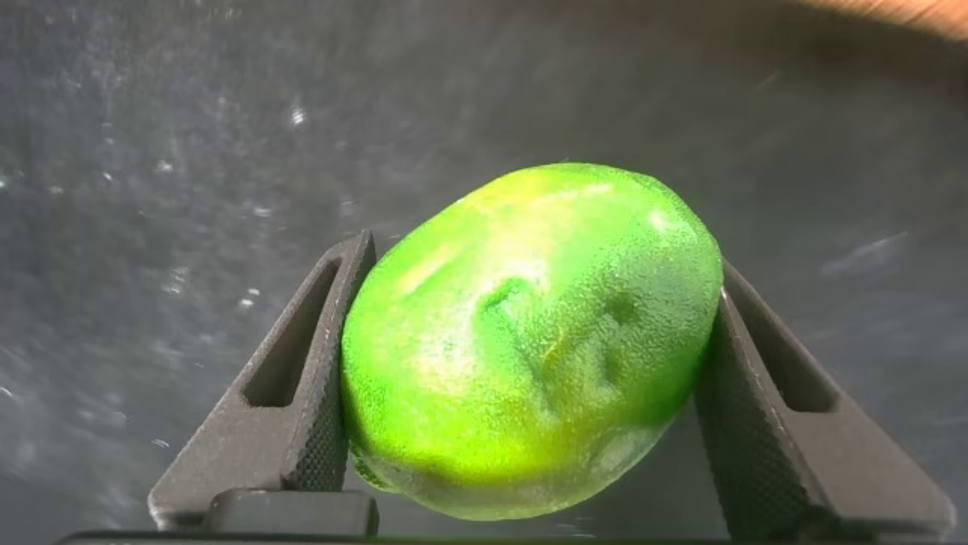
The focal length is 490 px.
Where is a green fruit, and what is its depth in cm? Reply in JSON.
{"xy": [530, 320], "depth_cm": 7.8}
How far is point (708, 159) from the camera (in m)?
0.18
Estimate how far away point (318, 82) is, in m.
0.17
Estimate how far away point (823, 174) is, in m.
0.18
